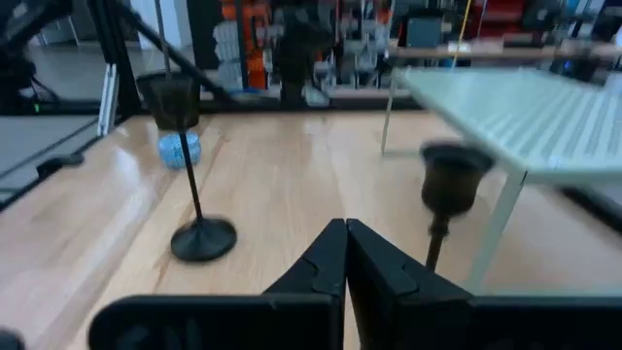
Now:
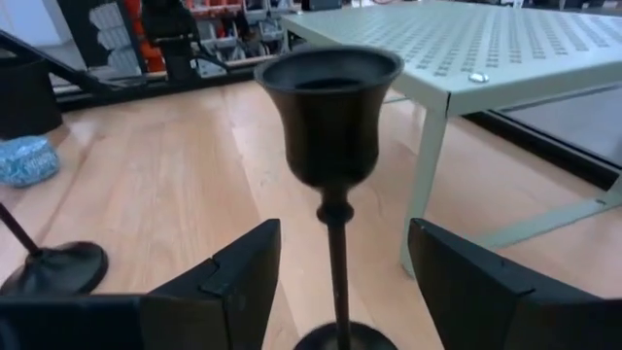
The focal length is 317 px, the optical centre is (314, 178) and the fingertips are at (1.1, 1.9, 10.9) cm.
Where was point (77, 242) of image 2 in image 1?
[217, 219]
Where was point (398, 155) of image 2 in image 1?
[475, 205]
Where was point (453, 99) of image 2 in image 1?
[528, 177]
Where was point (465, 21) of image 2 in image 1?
[558, 101]
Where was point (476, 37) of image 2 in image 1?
[564, 121]
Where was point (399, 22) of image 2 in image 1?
[497, 95]
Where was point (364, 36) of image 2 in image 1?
[465, 105]
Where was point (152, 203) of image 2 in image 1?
[266, 202]
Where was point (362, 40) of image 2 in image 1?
[463, 109]
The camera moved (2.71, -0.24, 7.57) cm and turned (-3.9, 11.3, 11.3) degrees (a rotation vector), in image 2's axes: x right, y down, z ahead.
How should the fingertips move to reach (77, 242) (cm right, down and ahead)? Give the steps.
In image 1: (217, 219)
Lens distortion: small
Without the rotation = (217, 219) rotated by (3.9, -11.3, -11.3) degrees = (154, 226)
Disparity in x = 154 - 77 = 77 px
Pixels from centre = 154 - 314 = -160 px
Depth = (focal length · move right - pixels from centre · move ahead) / disparity = (317 · 2.71 - (-160) · 7.57) / 77 = (859.07 - (-1211.2)) / 77 = 2070.27 / 77 = 26.9 cm
Right of the camera ≈ -20.4 cm
Down from the camera ≈ 5.5 cm
Offset = (right, down, depth) - fingertips = (-20.4, 5.5, 26.9) - (1.1, 1.9, 10.9) = (-21.5, 3.6, 16.0) cm
Between the fingers? no
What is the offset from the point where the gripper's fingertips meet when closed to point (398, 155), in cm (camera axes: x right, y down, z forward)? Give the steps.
In image 1: (475, 205)
Lens distortion: small
Without the rotation = (475, 205) rotated by (3.9, -11.3, -11.3) degrees = (403, 158)
Disparity in x = 403 - 398 = 5 px, too small to triangulate
Depth ≈ 35.9 cm
Right of the camera = (x - centre x) · depth / focal length = (398 - 314) · 35.9 / 317 = 9.5 cm
Down from the camera = (y - centre y) · depth / focal length = (155 - 178) · 35.9 / 317 = -2.6 cm
Offset = (right, down, depth) - fingertips = (9.5, -2.6, 35.9) - (1.1, 1.9, 10.9) = (8.4, -4.5, 25.0) cm
Between the fingers? no
